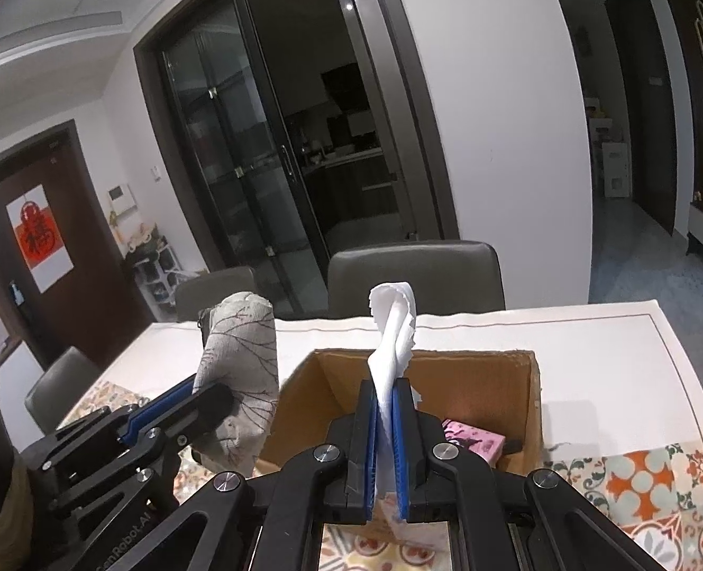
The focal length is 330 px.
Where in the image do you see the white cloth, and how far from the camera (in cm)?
[393,340], 11.9 cm

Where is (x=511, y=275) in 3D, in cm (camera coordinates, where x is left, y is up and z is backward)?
(-69.7, 4.9, -131.1)

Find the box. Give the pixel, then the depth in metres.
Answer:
(483, 376), 0.271 metres

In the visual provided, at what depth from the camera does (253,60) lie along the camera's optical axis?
49.56 inches

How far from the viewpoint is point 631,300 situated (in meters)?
1.283

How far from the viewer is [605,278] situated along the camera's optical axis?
1.507 m

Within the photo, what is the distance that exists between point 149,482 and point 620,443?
42.1 cm

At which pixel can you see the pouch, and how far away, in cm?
(240,361), 15.7 cm

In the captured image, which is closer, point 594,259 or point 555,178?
point 555,178

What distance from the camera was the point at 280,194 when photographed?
166.1 centimetres

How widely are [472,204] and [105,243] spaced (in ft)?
7.385

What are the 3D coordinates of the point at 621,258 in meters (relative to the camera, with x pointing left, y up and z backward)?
(-1.775, 0.211, -1.611)

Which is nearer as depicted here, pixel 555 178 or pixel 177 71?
pixel 555 178

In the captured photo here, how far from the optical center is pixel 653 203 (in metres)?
1.862

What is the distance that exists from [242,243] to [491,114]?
5.072ft

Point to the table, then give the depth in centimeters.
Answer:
[615, 350], 35.3 centimeters

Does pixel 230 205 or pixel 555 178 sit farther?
pixel 230 205

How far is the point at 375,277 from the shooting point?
65.0cm

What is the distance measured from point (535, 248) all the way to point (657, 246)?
146.7cm

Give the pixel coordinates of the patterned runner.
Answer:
(658, 488)

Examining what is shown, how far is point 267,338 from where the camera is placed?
0.543 ft

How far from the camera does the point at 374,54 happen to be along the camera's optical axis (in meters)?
1.186

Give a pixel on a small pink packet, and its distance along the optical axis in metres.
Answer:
(473, 438), 0.273 metres
